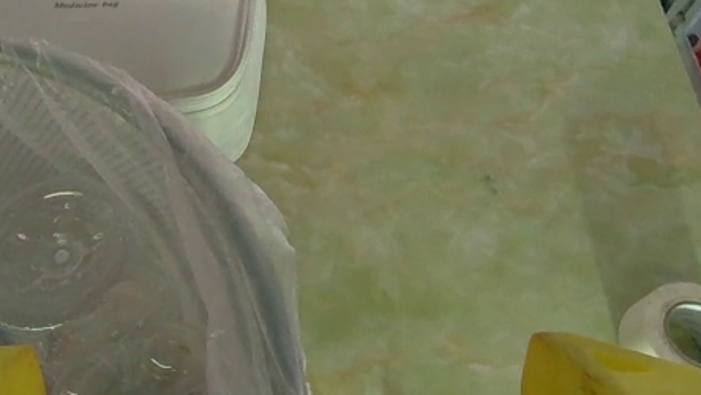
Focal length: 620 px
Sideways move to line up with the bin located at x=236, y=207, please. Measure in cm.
1 left
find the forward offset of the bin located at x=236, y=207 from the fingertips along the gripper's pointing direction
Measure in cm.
6
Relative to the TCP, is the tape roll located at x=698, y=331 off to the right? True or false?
true
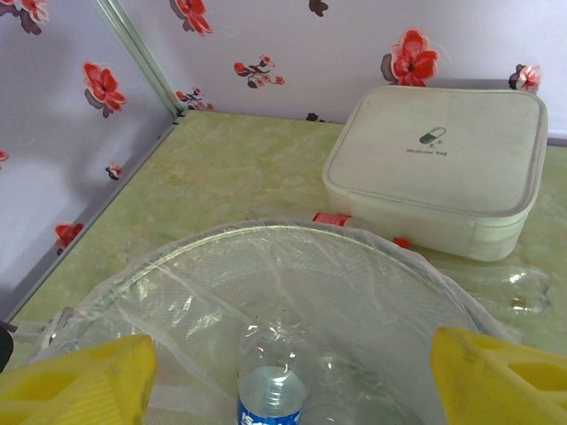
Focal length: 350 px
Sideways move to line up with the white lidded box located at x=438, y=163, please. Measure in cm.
19 right
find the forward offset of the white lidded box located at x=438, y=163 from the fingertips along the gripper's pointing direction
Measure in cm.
36
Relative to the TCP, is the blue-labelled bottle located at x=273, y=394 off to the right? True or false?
false
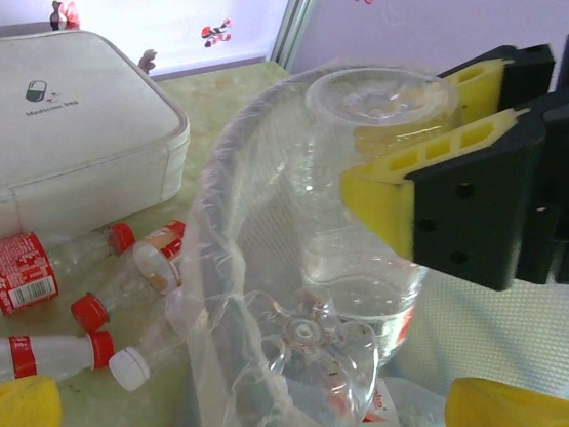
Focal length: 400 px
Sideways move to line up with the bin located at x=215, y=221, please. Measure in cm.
1 left
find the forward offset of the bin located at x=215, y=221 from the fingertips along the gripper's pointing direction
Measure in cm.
4
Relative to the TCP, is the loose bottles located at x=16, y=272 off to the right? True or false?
false
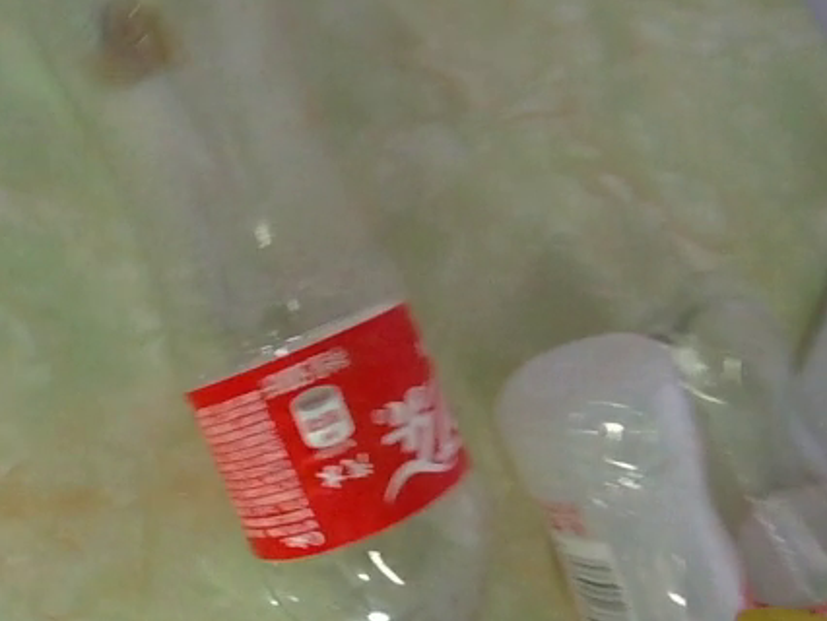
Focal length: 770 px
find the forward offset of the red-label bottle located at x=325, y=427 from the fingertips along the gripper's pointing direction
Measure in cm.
7
